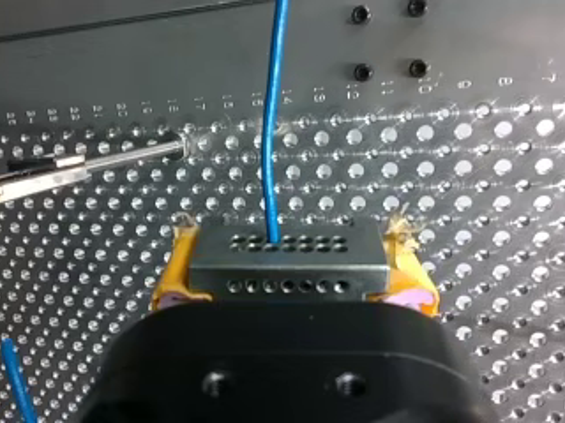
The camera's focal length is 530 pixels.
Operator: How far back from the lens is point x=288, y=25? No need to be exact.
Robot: 307 mm
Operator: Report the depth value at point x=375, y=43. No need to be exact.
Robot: 293 mm
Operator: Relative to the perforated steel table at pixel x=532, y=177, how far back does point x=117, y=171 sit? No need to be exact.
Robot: 96 mm
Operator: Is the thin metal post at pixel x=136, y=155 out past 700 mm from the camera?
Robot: No
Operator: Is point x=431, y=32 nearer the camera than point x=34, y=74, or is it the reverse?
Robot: Point x=431, y=32
